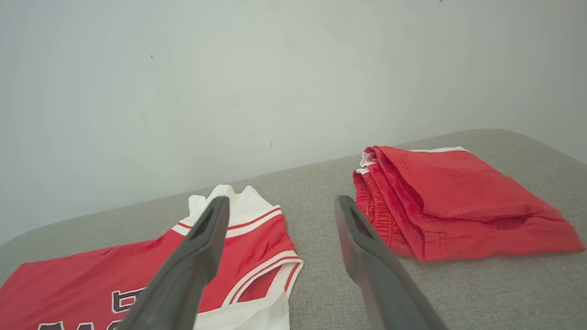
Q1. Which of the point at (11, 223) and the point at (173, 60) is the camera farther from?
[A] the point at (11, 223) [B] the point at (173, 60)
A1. A

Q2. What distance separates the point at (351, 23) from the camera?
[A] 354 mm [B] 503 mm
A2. B

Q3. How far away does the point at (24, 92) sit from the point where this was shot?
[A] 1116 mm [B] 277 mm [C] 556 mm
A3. C

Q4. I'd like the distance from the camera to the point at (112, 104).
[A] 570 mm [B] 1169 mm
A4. A

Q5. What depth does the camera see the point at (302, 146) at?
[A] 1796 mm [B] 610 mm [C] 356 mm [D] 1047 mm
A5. B

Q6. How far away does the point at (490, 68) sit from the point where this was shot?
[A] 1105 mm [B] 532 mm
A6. B

